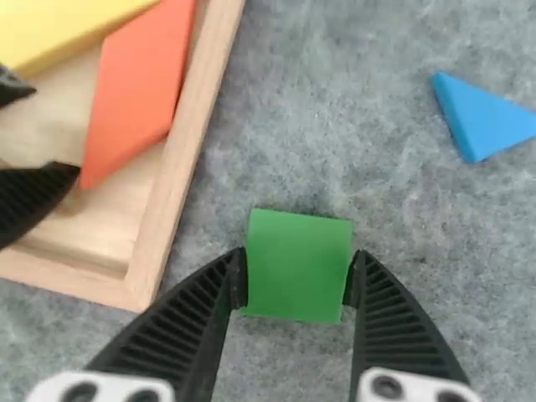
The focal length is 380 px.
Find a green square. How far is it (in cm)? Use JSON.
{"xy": [297, 243], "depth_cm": 12.9}
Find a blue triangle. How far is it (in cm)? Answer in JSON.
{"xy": [486, 121], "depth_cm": 13.6}
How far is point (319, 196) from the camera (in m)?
0.140
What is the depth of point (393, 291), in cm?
10.5
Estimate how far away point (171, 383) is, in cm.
7.6
